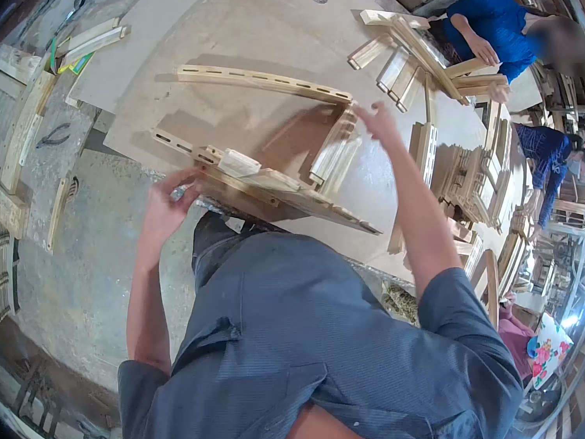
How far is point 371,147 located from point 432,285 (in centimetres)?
43.6

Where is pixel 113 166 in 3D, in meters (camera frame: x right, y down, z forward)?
(-0.989, -0.282, 1.023)

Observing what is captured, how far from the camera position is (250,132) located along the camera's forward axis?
0.52 m

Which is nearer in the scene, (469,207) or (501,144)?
(469,207)

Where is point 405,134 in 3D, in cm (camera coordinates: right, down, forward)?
(35.7, -27.2, 67.5)

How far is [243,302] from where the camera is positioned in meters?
0.25

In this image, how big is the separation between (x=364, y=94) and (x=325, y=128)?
177 millimetres

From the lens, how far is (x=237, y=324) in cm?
22.7

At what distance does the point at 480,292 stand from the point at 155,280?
1451 millimetres

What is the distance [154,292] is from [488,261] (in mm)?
1338

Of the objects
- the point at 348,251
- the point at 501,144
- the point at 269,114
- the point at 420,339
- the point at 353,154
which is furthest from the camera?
the point at 501,144

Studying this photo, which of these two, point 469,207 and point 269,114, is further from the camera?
point 469,207

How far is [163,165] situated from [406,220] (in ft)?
1.67

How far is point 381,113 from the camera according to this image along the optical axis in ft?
1.53

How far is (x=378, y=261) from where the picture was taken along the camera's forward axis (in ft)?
2.30

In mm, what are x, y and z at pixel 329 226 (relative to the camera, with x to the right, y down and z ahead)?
(98, 18, 632)

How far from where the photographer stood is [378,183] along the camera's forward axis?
637mm

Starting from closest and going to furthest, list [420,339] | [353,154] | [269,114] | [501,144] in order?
[420,339]
[269,114]
[353,154]
[501,144]

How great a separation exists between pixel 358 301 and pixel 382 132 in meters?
0.34

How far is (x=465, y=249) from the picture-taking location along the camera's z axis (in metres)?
0.75

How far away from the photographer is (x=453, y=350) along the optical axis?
185 mm

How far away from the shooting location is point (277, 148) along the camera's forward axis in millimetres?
547

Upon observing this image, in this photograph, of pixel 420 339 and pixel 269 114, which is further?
pixel 269 114
